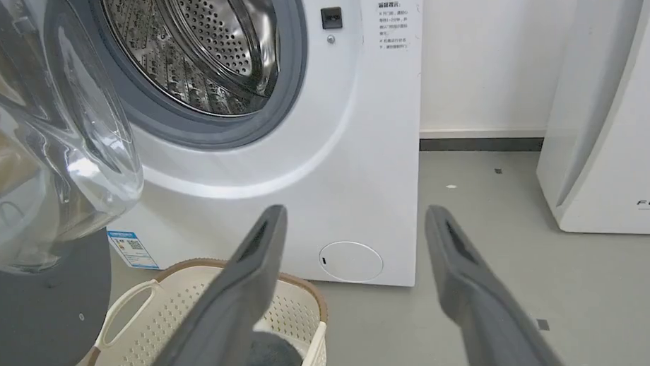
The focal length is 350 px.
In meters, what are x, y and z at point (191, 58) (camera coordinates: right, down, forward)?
(-0.288, -0.269, 0.778)

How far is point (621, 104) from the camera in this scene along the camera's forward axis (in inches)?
19.22

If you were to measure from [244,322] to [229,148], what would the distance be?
1.559ft

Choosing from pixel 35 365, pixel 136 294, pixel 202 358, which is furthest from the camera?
pixel 136 294

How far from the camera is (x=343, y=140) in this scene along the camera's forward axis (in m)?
0.452

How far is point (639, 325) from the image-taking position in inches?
19.90

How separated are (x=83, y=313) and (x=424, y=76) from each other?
0.825 meters

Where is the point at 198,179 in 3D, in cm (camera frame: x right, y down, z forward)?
(-20.2, -0.5, 57.3)

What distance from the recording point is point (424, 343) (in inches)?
21.71

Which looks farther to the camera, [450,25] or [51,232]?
[450,25]

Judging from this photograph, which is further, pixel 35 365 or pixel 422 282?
pixel 422 282

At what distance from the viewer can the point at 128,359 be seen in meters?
0.499

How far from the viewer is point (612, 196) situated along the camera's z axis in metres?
0.589

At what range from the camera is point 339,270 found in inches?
24.27

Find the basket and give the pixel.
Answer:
(170, 316)

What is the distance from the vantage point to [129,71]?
1.812ft

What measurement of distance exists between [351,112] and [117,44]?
38.9cm

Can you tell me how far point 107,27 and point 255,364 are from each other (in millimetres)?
520
